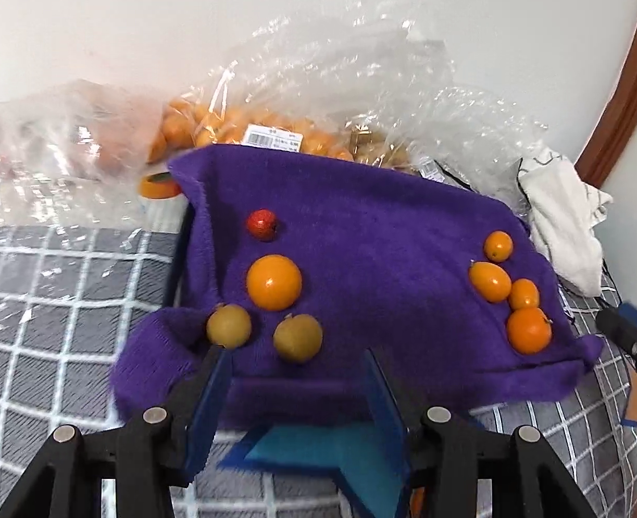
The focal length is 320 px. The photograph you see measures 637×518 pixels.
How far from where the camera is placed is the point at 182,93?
304mm

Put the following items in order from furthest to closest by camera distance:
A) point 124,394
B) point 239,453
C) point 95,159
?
point 95,159 > point 239,453 > point 124,394

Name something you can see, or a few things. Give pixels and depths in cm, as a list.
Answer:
- purple towel (380,233): 27.9 cm
- small red fruit (263,224): 22.6 cm
- brownish-yellow fruit (298,338): 17.2 cm

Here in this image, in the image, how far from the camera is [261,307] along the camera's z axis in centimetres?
19.1

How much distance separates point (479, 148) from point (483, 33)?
17.3cm

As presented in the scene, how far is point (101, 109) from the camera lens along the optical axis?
217mm

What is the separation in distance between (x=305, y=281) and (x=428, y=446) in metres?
0.164

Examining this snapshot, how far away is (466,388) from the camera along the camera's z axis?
16.3 cm

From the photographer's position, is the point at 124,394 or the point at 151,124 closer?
the point at 124,394

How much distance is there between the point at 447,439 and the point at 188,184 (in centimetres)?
21.1

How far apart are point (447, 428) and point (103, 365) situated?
0.175 meters

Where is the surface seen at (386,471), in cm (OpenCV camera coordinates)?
(4.2, 12.3, 15.5)

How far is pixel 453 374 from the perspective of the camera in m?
0.202

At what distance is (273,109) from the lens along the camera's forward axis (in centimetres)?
31.4

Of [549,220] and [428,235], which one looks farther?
[549,220]

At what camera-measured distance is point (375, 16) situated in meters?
0.297

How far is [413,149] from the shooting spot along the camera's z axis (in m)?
0.329

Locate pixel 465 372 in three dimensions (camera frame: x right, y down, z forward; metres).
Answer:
(0.108, 0.081, 0.206)
